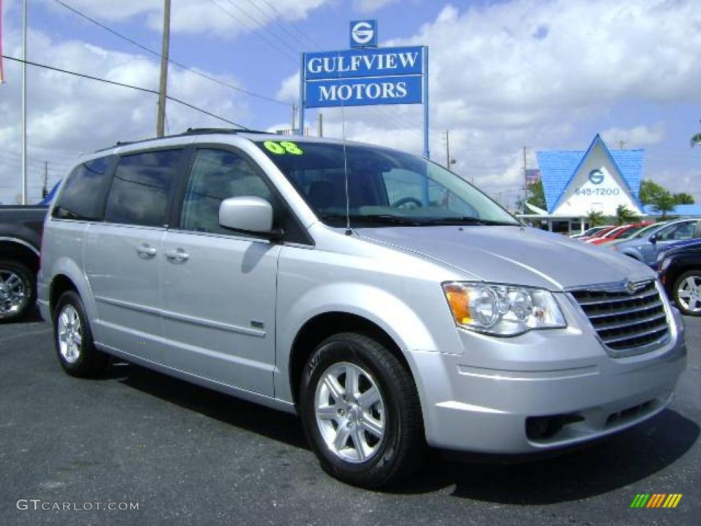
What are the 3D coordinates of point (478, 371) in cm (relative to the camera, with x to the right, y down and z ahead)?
(55, 47, 303)

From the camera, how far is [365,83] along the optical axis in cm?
1920

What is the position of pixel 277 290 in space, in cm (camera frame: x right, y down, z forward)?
(-40, 15, 381)

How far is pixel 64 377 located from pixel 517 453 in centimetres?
431

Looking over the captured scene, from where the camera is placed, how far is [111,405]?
16.7ft

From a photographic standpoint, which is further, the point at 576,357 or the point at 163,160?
the point at 163,160

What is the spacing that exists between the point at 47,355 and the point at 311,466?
4142 mm

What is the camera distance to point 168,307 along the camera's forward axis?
454cm

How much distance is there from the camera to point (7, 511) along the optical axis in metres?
3.28

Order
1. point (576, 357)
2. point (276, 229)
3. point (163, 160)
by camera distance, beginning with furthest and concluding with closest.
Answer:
point (163, 160) > point (276, 229) > point (576, 357)

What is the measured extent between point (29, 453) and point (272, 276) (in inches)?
69.9

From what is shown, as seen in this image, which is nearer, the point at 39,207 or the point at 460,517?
the point at 460,517

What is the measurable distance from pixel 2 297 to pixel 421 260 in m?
7.42

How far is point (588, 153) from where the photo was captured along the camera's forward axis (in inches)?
1807

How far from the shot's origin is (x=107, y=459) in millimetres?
3961

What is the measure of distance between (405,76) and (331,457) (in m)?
16.8

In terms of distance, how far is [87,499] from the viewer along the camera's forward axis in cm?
341

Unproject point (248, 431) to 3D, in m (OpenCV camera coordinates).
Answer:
(-0.64, 1.07, 4.45)

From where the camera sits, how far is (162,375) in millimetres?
6008

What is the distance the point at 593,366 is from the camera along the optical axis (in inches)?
122

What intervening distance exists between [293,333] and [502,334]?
1.18 meters

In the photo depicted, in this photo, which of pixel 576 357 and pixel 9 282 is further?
pixel 9 282

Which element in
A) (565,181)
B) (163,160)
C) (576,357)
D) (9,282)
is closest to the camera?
(576,357)
